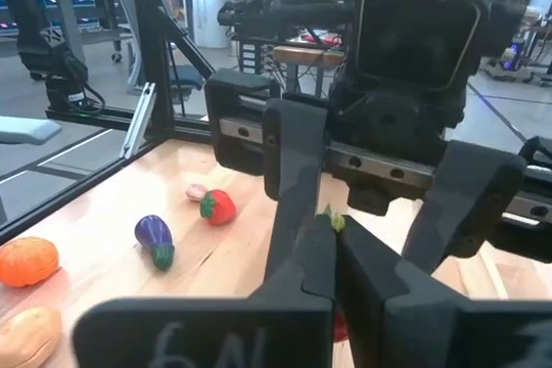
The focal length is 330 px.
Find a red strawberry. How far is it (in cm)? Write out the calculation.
Pixel: (218, 205)
Opposite edges: (204, 196), (229, 220)
Apparent span = √((229 - 204)² + (220 - 196)²) = 35 px
Physical span ≈ 4.4 cm
Distance = focal length × physical span / apparent span = 330 × 4.4 / 35 = 41.5 cm
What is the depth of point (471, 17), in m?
0.124
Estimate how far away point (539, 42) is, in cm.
431.5
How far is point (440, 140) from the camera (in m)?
0.150
